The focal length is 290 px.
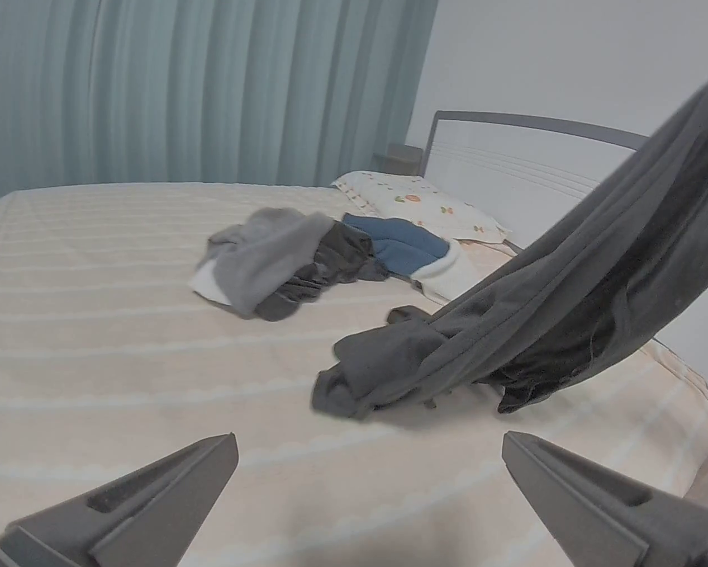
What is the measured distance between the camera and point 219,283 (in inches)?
14.29

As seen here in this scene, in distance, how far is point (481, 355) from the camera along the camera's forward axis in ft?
0.587

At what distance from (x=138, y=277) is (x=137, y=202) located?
20.92 inches

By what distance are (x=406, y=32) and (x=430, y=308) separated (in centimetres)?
167.0

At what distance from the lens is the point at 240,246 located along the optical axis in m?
0.383

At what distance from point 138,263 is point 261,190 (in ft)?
2.268

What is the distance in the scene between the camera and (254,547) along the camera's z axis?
148 millimetres

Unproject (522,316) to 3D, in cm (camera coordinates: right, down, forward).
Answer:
(10.2, 2.0, 15.9)

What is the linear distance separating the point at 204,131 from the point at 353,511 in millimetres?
1588

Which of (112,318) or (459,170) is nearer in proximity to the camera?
(112,318)

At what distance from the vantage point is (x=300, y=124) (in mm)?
1395

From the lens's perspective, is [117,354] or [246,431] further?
[117,354]

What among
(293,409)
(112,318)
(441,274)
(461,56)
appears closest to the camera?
(293,409)

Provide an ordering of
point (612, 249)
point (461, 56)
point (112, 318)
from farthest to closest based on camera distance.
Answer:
point (461, 56) → point (112, 318) → point (612, 249)

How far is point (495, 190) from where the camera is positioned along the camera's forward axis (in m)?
0.950

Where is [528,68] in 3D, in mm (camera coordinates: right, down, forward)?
(603, -770, 783)

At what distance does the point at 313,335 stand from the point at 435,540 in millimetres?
267

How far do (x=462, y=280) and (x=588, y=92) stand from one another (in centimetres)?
73.9

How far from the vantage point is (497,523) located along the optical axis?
0.177 metres

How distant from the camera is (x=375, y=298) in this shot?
48.3 cm

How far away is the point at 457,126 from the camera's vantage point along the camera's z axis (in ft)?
3.724

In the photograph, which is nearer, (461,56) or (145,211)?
(145,211)

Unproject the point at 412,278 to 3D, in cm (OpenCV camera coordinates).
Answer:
(10.6, -0.9, 52.2)
